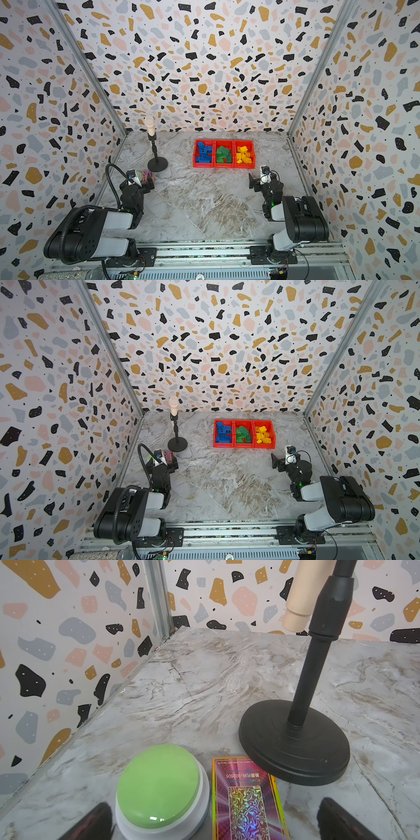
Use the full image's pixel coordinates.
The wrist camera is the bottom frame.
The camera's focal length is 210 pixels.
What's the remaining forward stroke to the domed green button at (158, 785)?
0.066 m
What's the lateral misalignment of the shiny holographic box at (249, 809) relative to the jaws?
0.031 m to the right
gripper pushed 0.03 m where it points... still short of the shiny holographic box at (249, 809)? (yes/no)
yes
